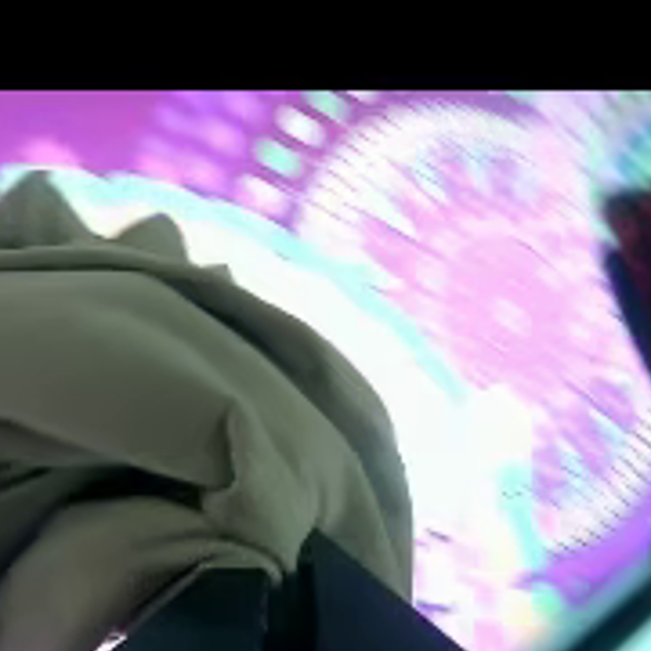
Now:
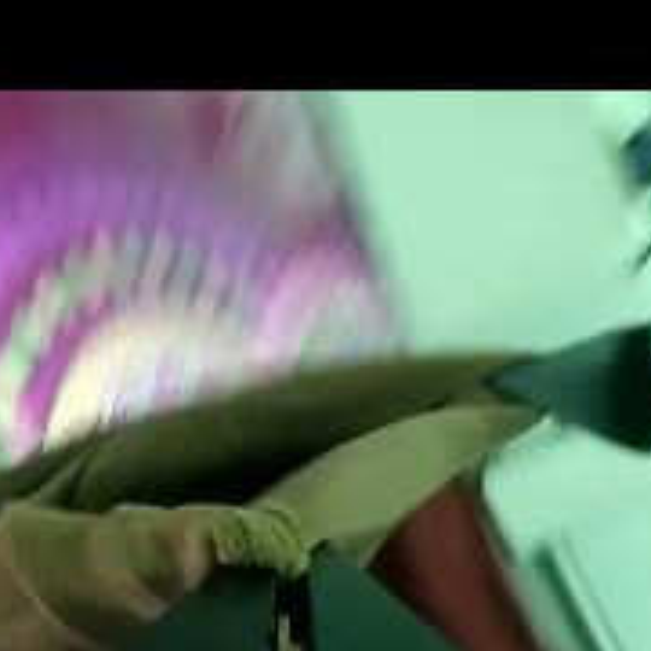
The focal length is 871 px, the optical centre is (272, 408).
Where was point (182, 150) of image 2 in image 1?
out of view
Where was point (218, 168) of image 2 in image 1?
out of view
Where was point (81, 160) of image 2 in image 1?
out of view
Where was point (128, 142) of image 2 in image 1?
out of view
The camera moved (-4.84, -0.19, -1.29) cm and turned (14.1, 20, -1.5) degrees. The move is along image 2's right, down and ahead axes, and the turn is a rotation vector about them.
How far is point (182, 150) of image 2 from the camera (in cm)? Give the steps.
In image 1: out of view, so can't triangulate
Depth ≈ 77.0 cm
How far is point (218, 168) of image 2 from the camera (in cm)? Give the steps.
In image 1: out of view, so can't triangulate
Depth ≈ 80.7 cm
